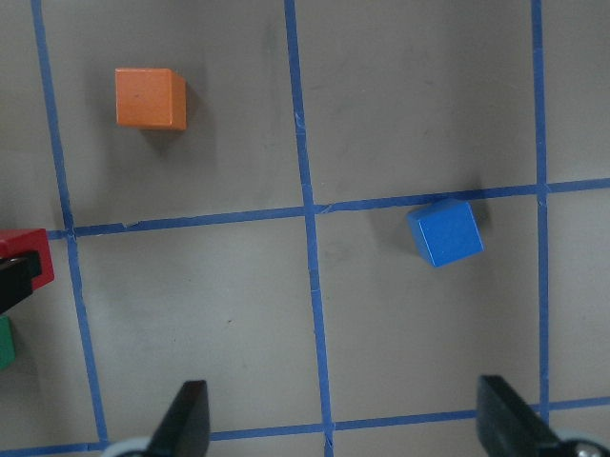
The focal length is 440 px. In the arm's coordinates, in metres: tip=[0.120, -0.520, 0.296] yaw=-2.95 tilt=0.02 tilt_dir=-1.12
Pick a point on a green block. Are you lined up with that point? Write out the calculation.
Green block: at (7, 349)
Where the gripper would land: (321, 263)
Gap right in the image ≈ -0.328 m
Gap up in the image ≈ -0.083 m
Image right, in the arm's axes = (cos(yaw), sin(yaw)) = (cos(-2.95), sin(-2.95)) = (-0.982, -0.190)
Image up, in the arm's axes = (-sin(yaw), cos(yaw)) = (0.190, -0.982)
Move = gap right × image right + gap up × image up = -0.328 × (-0.982, -0.190) + (-0.083) × (0.190, -0.982) = (0.306, 0.144) m
New position = tip + move = (0.120, -0.520) + (0.306, 0.144) = (0.426, -0.376) m
Distance to move = √(0.306² + 0.144²) = 0.338 m
Lined up (within 0.02 m)? 0.338 ≥ 0.02, so no
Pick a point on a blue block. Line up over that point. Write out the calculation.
Blue block: at (443, 228)
Where the gripper would land: (321, 263)
Gap right in the image ≈ 0.110 m
Gap up in the image ≈ 0.039 m
Image right, in the arm's axes = (cos(yaw), sin(yaw)) = (cos(-2.95), sin(-2.95)) = (-0.982, -0.190)
Image up, in the arm's axes = (-sin(yaw), cos(yaw)) = (0.190, -0.982)
Move = gap right × image right + gap up × image up = 0.110 × (-0.982, -0.190) + 0.039 × (0.190, -0.982) = (-0.101, -0.059) m
New position = tip + move = (0.120, -0.520) + (-0.101, -0.059) = (0.019, -0.579) m
Distance to move = √((-0.101)² + (-0.059)²) = 0.117 m
Lined up already (within 0.02 m)? 0.117 ≥ 0.02, so no
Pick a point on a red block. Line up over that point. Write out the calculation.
Red block: at (15, 242)
Where the gripper would land: (321, 263)
Gap right in the image ≈ -0.254 m
Gap up in the image ≈ 0.037 m
Image right, in the arm's axes = (cos(yaw), sin(yaw)) = (cos(-2.95), sin(-2.95)) = (-0.982, -0.190)
Image up, in the arm's axes = (-sin(yaw), cos(yaw)) = (0.190, -0.982)
Move = gap right × image right + gap up × image up = -0.254 × (-0.982, -0.190) + 0.037 × (0.190, -0.982) = (0.256, 0.012) m
New position = tip + move = (0.120, -0.520) + (0.256, 0.012) = (0.376, -0.508) m
Distance to move = √(0.256² + 0.012²) = 0.256 m
Lined up already (within 0.02 m)? 0.256 ≥ 0.02, so no
